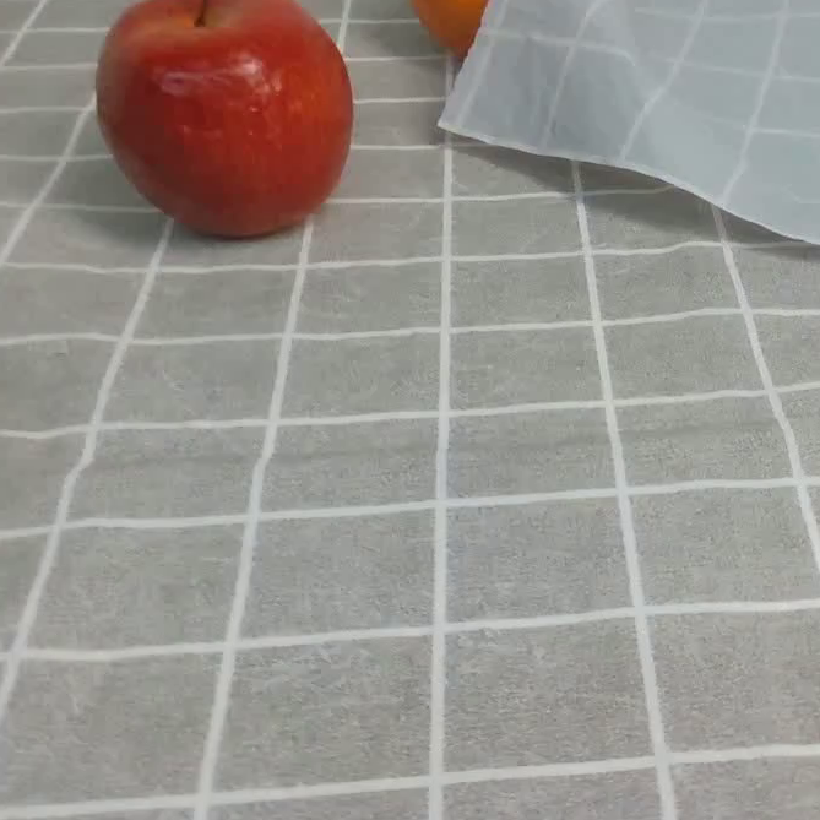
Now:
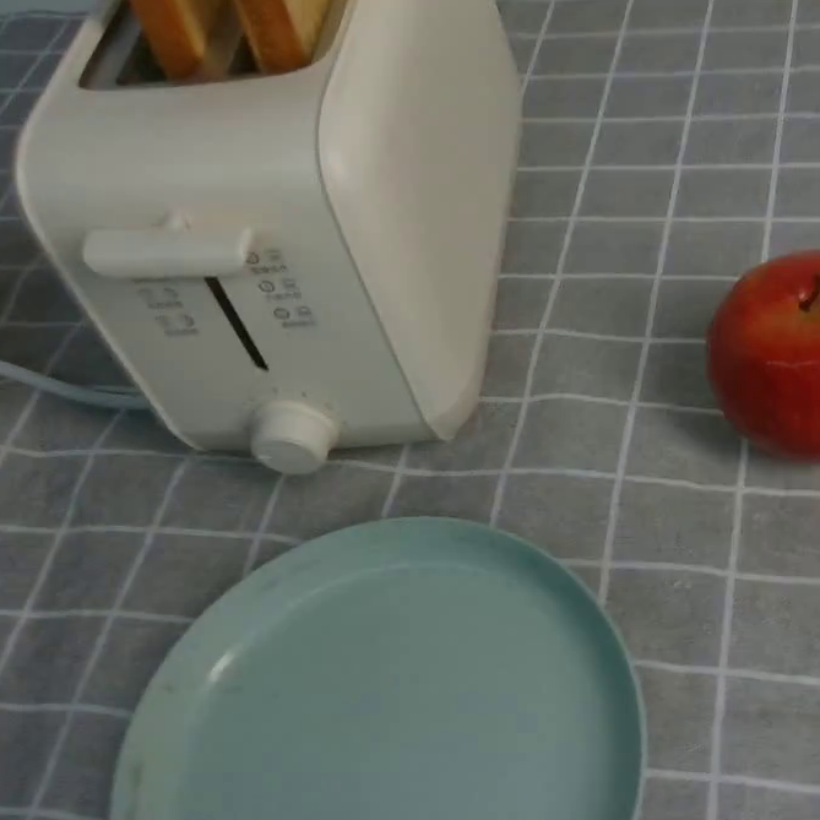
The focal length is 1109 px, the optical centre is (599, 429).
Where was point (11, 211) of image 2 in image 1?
out of view
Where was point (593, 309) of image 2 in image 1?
[3, 134]
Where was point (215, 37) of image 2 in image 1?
out of view
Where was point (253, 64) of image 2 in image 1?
out of view
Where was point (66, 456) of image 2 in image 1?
out of view
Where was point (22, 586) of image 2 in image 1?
out of view
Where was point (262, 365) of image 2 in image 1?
out of view
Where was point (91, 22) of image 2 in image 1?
out of view
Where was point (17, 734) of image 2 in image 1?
out of view
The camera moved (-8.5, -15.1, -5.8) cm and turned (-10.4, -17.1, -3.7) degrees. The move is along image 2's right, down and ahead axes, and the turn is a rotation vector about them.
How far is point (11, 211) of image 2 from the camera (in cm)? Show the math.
In image 1: out of view, so can't triangulate
Depth ≈ 64.6 cm
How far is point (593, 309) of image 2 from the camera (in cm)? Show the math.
In image 1: (3, 134)
Lens distortion: small
Without the rotation = (3, 134) rotated by (10.4, 17.1, 3.7) degrees = (381, -79)
Disparity in y = -79 - 309 = -388 px
Pixels from centre = -79 - 429 = -508 px
Depth = (focal length × move down - pixels from centre × move ahead) / disparity = (1109 × (-15.1) - (-508) × (-5.8)) / (-388) = (-16745.9 - 2946.4) / (-388) = -19692.3 / (-388) = 50.8 cm
